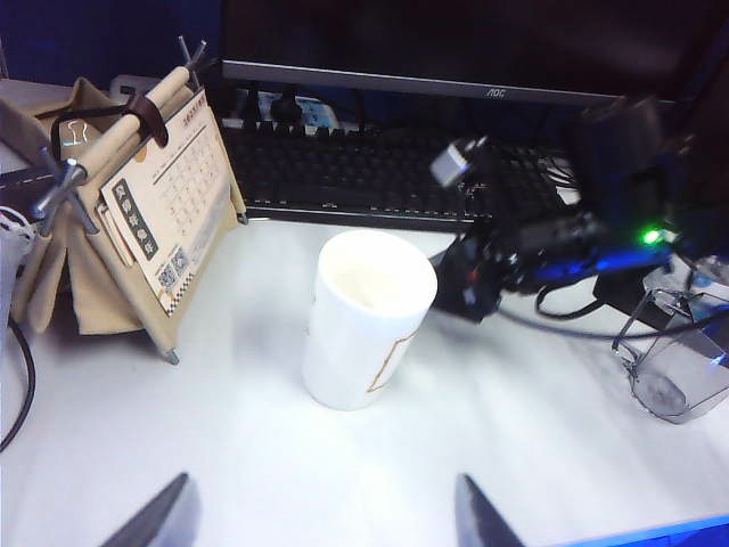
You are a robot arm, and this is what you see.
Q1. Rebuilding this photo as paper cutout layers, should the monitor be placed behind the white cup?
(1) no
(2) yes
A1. (2)

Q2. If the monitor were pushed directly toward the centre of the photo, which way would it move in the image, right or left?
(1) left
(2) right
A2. (1)

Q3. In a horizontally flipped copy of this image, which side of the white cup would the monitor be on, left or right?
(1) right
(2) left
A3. (2)

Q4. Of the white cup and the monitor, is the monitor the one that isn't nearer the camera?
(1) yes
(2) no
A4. (1)

